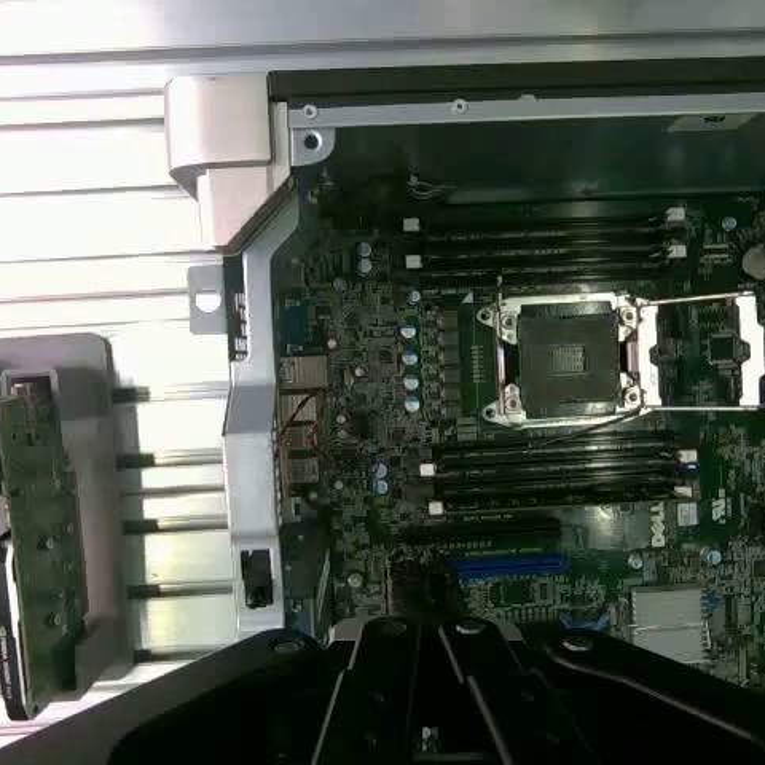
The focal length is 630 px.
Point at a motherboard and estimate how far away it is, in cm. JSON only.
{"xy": [541, 402], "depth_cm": 36.0}
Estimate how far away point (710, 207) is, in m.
0.361
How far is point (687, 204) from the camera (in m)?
0.359
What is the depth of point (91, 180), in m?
0.368
